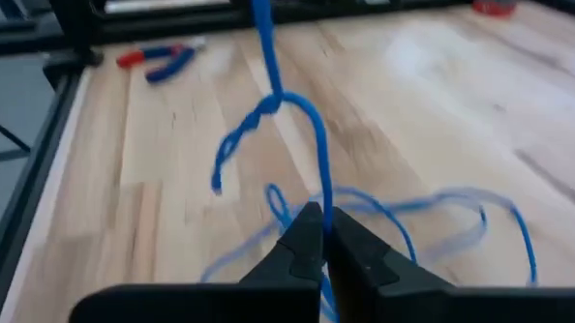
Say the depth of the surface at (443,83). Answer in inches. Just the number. 13.3
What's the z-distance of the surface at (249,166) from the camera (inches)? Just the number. 9.7
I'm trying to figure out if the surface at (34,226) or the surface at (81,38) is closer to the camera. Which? surface at (34,226)
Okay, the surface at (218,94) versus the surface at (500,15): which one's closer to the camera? surface at (218,94)
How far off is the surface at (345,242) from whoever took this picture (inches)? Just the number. 3.0
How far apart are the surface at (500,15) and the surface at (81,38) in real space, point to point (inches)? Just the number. 23.8
